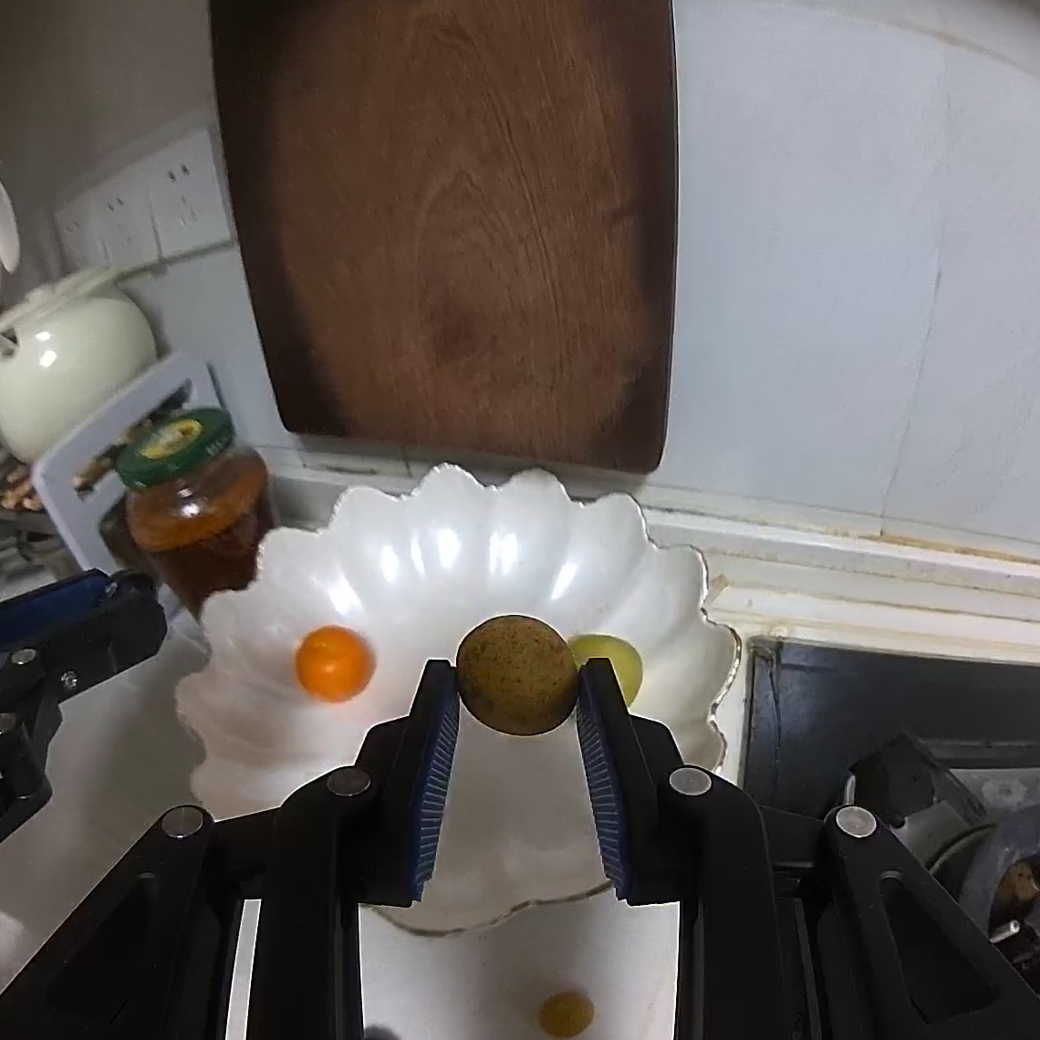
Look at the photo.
### A list of the two items meant to run from left to right was accidentally written right to left. Which item heads that mistaken list, the yellow-green fruit seen at (x=516, y=668) or the orange fruit seen at (x=334, y=663)?
The yellow-green fruit.

### A person faces the camera. To push the orange fruit seen at (x=334, y=663) toward the yellow-green fruit seen at (x=516, y=668), which way should they slide it, their right or left?
Left.

